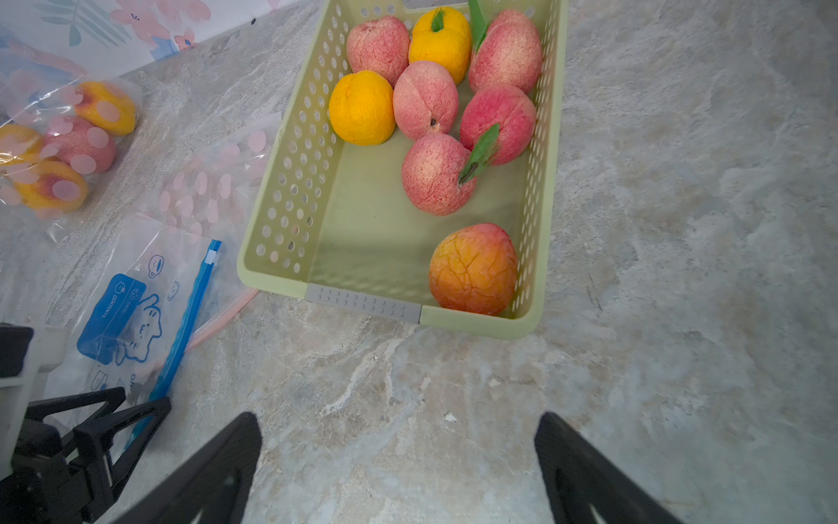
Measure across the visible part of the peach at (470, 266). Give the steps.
Actual size ≈ 6.4 cm
Opposite edges: (430, 260), (517, 273)
Size in the image = √((517 - 430)² + (273 - 260)²) = 88 px
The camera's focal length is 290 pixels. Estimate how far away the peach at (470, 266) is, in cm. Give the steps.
Distance = focal length · actual size / size in the image = 290 · 6.4 / 88 = 21.1 cm
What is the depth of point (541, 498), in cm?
21.0
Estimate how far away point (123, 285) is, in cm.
34.8
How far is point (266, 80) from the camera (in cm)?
41.2
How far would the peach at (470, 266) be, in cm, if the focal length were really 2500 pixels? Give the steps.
Distance = focal length · actual size / size in the image = 2500 · 6.4 / 88 = 181.8 cm
